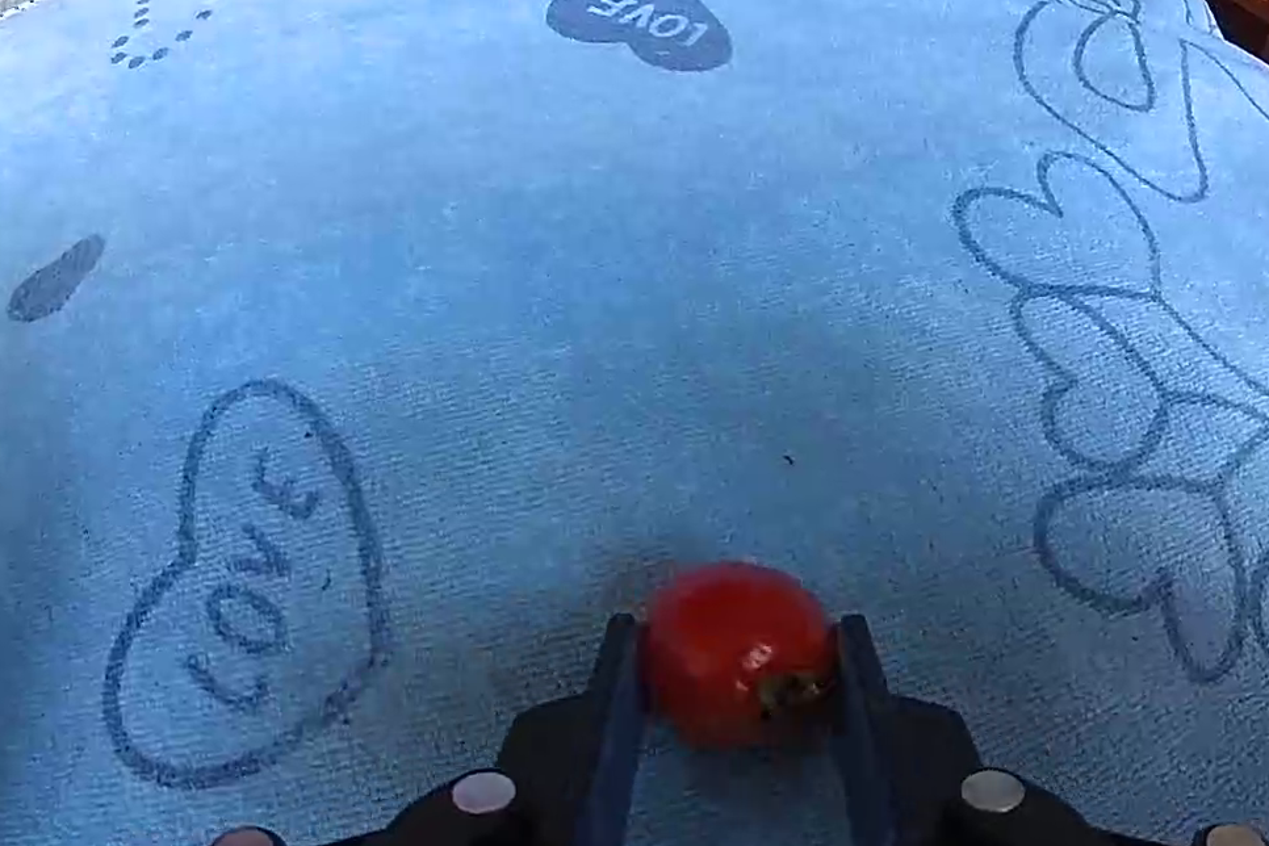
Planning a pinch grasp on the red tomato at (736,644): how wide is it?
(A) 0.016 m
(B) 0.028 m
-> (B)
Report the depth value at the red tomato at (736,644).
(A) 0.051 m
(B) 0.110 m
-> (B)
